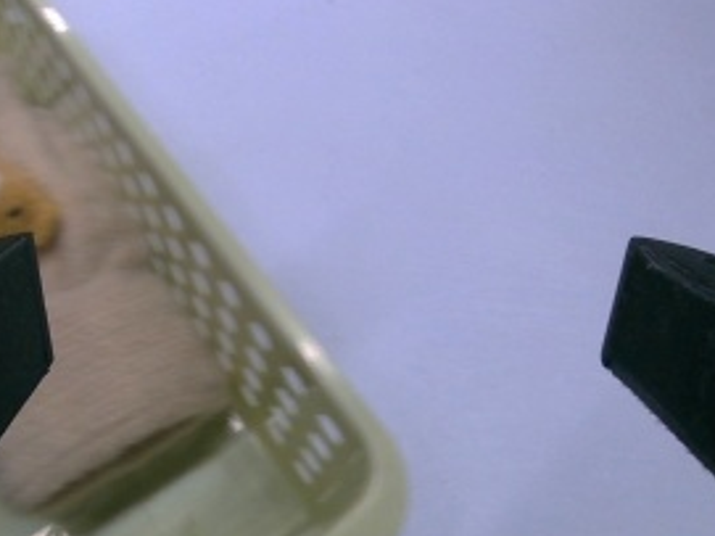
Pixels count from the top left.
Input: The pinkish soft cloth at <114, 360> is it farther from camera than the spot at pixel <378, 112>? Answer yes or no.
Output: No.
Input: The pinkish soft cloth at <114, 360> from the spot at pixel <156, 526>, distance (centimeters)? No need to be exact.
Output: 6 cm.
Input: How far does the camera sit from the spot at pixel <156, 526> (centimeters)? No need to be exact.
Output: 18 cm.
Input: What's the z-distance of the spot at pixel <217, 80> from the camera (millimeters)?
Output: 290 mm.
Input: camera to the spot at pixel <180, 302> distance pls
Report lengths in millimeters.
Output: 186 mm.
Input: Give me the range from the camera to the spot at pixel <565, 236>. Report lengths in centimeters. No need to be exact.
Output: 28 cm.
